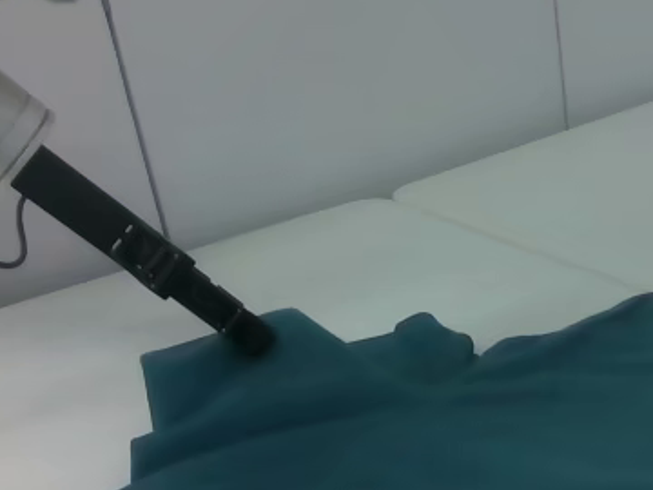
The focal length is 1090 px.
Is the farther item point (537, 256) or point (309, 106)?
point (309, 106)

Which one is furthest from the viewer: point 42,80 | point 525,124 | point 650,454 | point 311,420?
point 525,124

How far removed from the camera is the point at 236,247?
0.857 metres

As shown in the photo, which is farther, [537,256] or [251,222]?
[251,222]

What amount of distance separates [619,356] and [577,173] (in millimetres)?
339

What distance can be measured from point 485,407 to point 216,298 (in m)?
0.164

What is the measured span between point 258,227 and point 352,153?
10.1cm

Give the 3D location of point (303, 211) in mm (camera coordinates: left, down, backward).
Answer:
(19, -28, -923)

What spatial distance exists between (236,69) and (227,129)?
47 millimetres

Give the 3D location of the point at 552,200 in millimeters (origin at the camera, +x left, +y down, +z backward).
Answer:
(-170, -34, -818)

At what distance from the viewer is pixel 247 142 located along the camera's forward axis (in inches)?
35.13

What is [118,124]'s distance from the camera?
2.801ft

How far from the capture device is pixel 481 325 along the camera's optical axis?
24.89 inches

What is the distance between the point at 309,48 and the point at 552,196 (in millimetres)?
229

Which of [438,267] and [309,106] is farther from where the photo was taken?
[309,106]

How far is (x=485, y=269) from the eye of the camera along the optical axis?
28.13 inches

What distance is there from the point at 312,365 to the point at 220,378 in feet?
0.162

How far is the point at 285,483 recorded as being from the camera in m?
0.496

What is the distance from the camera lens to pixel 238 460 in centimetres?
52.2

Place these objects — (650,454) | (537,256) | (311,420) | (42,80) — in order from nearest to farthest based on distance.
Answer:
1. (650,454)
2. (311,420)
3. (537,256)
4. (42,80)

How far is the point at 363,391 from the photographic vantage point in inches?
22.29

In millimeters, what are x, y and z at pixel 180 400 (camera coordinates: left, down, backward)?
(76, 81, -583)

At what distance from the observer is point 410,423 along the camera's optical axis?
52.6 cm
